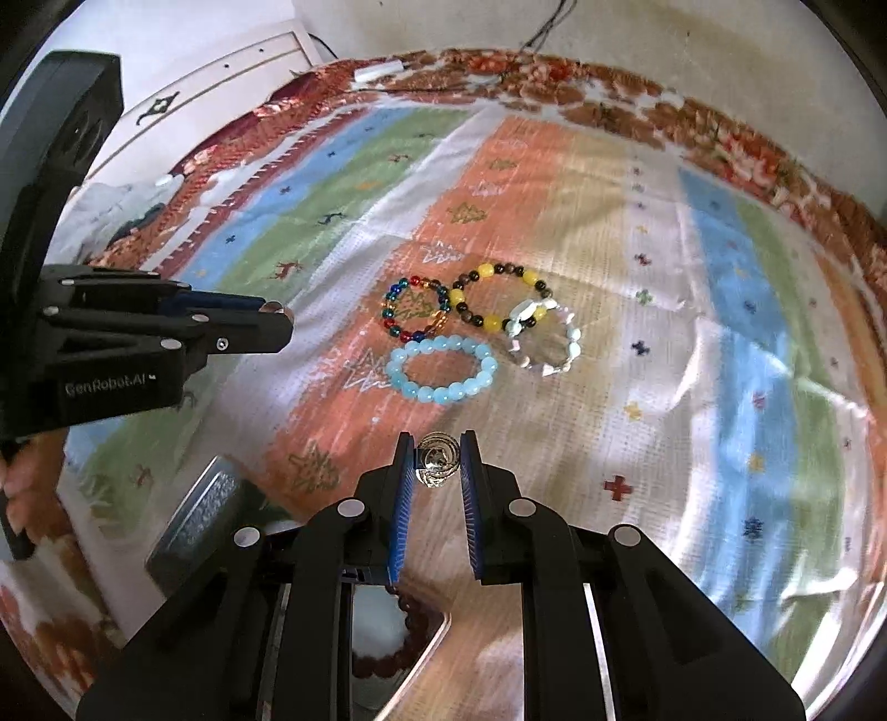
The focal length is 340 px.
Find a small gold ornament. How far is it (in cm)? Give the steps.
Position in the image: (438, 461)
Edges: (437, 431), (437, 487)
Size in the image = 487 - 431 = 56 px
Real size: about 2.1 cm
Distance from the camera = focal length * real size / size in the image = 340 * 2.1 / 56 = 12.8 cm
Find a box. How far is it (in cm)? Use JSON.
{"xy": [205, 516], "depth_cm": 14.4}
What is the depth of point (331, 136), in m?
0.507
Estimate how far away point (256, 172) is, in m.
0.466
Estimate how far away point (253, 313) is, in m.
0.128
